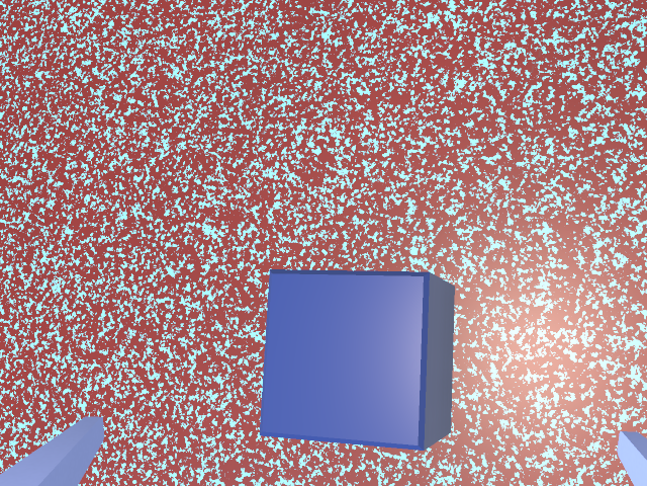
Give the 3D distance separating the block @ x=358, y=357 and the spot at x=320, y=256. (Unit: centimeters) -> 6
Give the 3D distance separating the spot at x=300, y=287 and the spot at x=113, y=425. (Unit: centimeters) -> 10
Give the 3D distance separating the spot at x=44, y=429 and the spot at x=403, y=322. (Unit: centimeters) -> 15
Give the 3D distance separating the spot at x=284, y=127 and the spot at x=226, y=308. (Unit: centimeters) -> 6
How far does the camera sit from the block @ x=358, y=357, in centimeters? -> 18
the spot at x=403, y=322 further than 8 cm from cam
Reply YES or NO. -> YES
